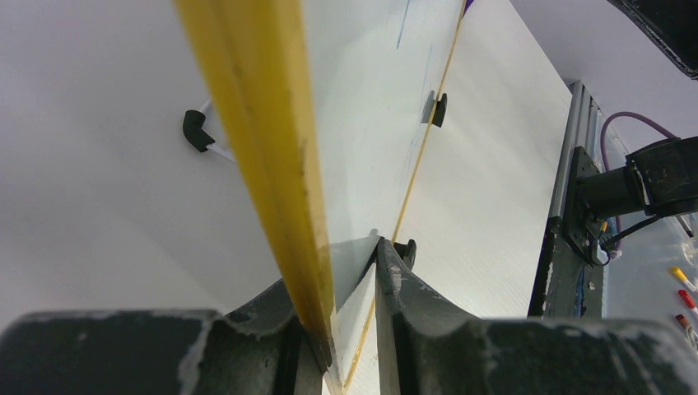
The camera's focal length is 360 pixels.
The spot at pixel (581, 55) and the spot at pixel (39, 39): which of them is farther from the lens?
the spot at pixel (581, 55)
Who's closer to the camera, the spot at pixel (546, 232) or the spot at pixel (556, 55)?
the spot at pixel (546, 232)
Is it the spot at pixel (661, 169) or the spot at pixel (520, 98) that's farther from the camera?
the spot at pixel (520, 98)
Distance from the spot at pixel (546, 232) to the spot at pixel (581, 55)?
42.6 cm
